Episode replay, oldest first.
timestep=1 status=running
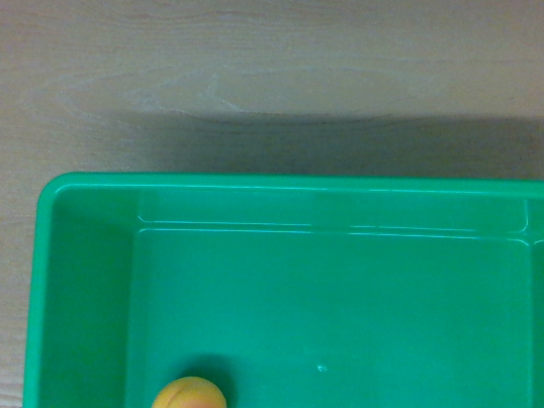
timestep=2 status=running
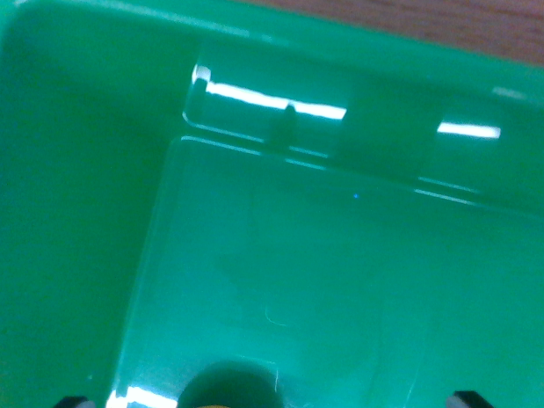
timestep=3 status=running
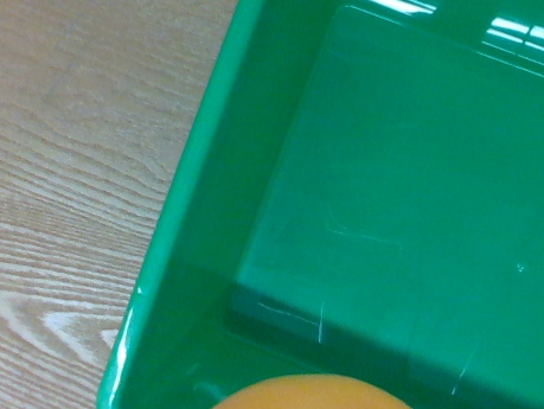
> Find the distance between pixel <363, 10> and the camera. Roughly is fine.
452mm.
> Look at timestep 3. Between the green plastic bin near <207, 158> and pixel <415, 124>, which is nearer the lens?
The green plastic bin near <207, 158>.
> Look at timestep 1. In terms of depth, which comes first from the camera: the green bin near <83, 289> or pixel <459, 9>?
The green bin near <83, 289>.
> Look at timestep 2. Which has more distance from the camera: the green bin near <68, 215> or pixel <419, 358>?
Pixel <419, 358>.
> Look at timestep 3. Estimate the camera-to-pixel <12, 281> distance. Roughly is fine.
516mm.
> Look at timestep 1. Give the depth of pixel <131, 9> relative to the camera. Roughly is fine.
577mm.
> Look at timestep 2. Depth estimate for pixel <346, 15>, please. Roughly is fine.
278mm.
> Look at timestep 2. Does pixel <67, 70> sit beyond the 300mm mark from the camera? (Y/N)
N.
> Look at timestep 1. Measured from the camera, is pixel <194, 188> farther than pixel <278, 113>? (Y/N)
N.
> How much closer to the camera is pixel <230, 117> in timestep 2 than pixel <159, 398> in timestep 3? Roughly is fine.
154mm.
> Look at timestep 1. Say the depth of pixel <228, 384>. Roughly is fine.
538mm.
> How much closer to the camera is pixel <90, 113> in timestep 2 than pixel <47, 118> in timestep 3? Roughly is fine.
291mm.
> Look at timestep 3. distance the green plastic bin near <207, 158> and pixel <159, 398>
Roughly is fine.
139mm.
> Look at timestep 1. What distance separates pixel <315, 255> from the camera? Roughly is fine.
540mm.
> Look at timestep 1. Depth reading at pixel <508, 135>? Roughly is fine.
540mm.
